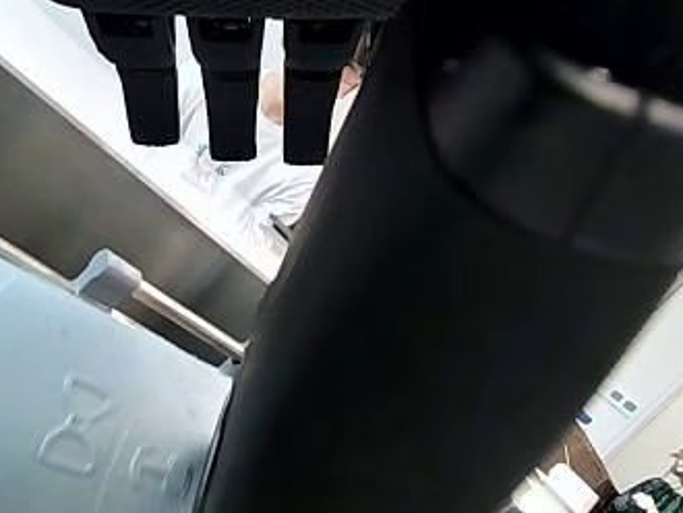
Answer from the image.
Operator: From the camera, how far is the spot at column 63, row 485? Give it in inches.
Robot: 3.4 inches.
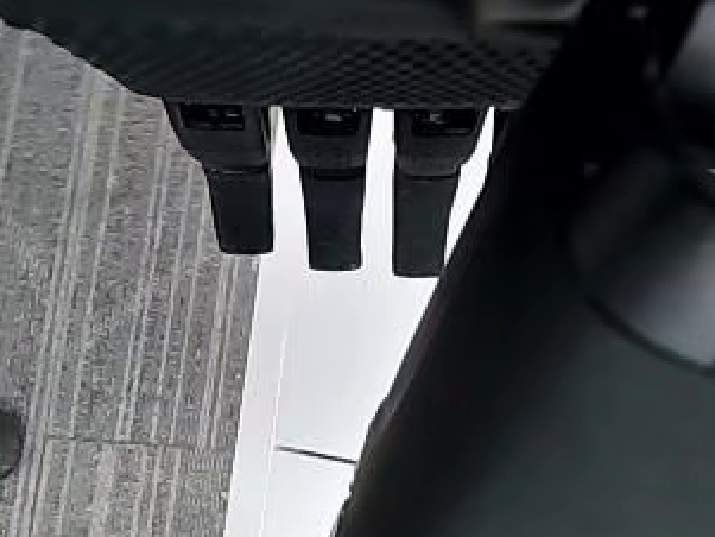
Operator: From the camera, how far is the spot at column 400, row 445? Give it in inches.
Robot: 2.5 inches.
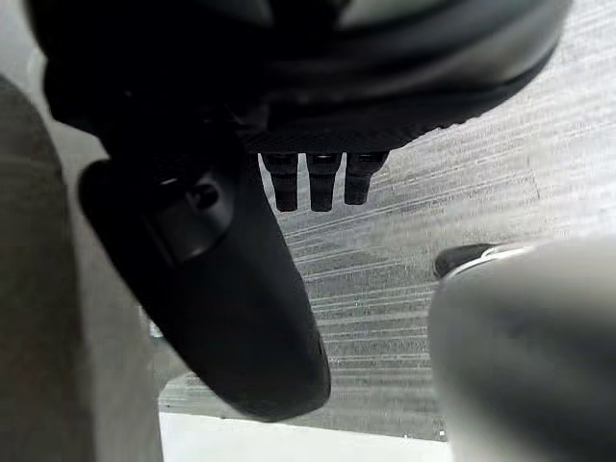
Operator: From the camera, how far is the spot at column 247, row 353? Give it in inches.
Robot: 2.1 inches.
